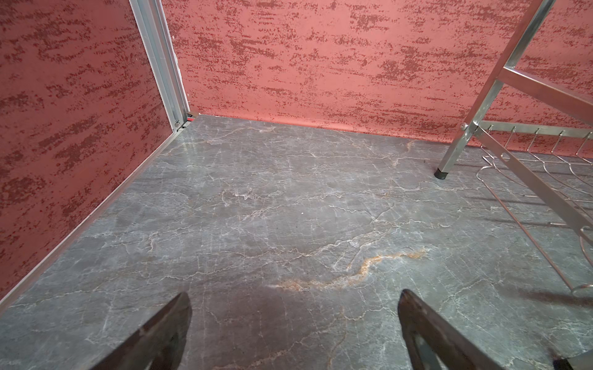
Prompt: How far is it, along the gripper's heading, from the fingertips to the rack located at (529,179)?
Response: Around 12.4 cm

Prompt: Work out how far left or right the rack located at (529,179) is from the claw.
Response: 23.7 cm to the right

